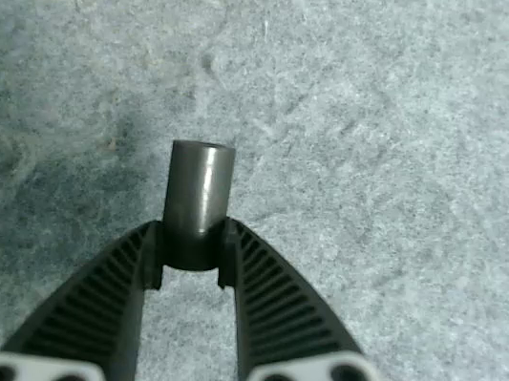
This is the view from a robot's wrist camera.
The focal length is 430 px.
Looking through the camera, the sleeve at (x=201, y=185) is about 4.8 inches away.
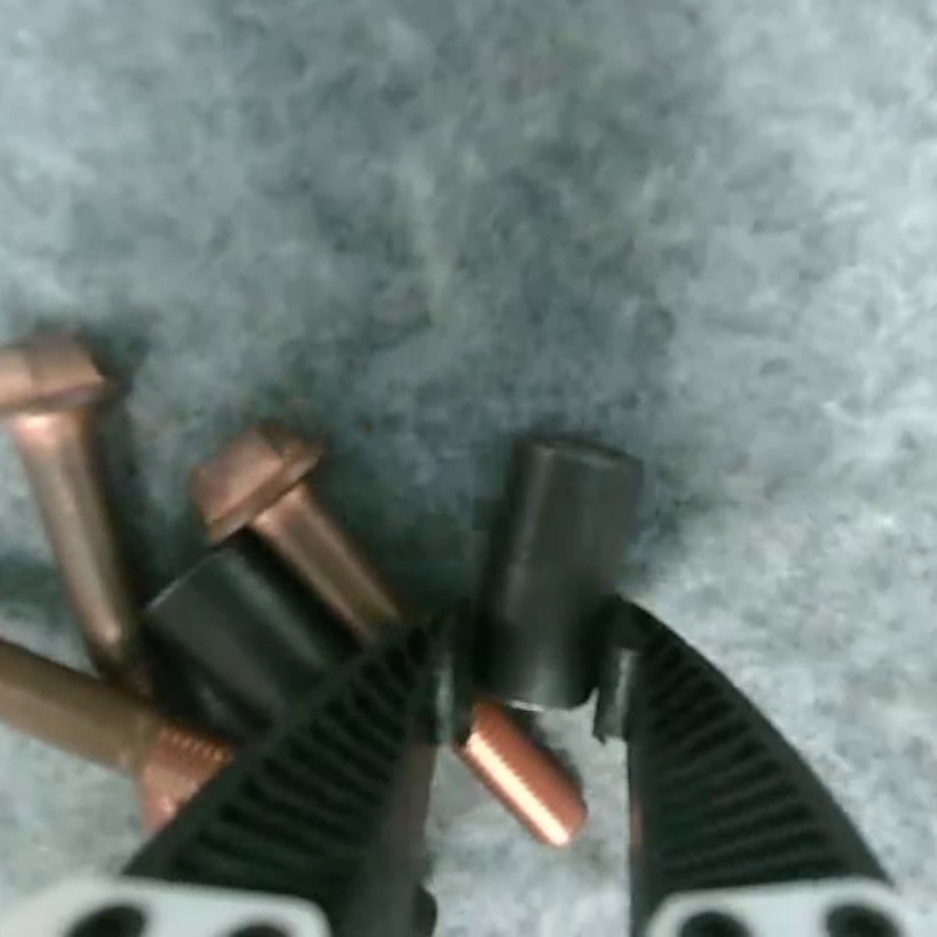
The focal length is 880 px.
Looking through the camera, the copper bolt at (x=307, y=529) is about 4.5 inches away.
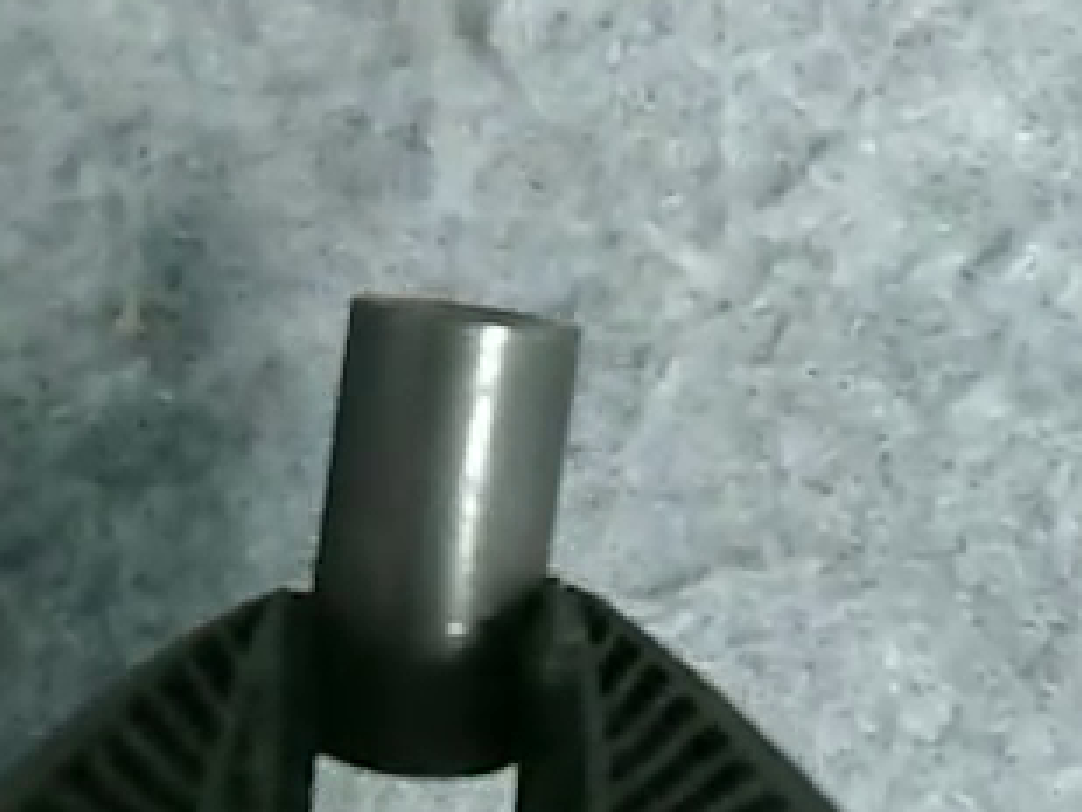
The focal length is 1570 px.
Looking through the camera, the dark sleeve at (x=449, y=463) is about 4.9 inches away.
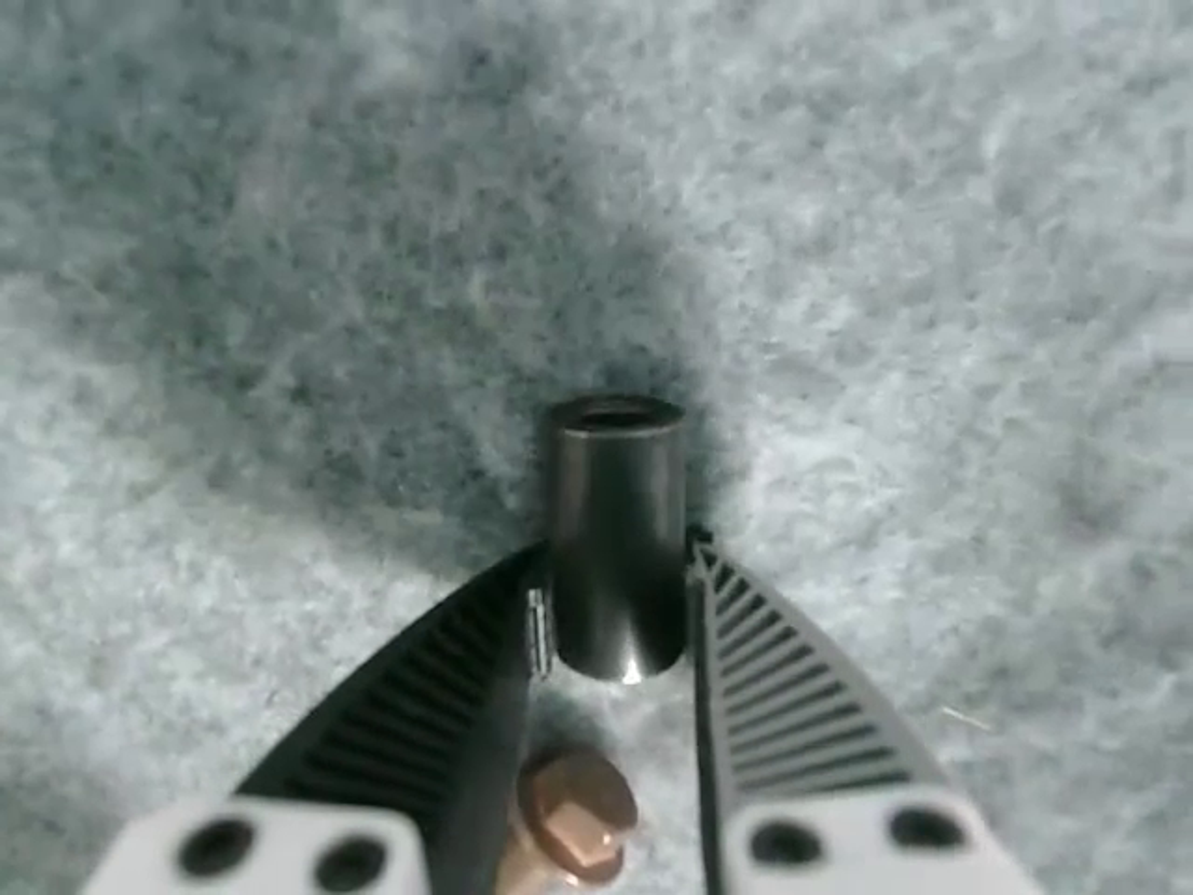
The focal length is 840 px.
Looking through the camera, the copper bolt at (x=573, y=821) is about 4.7 inches away.
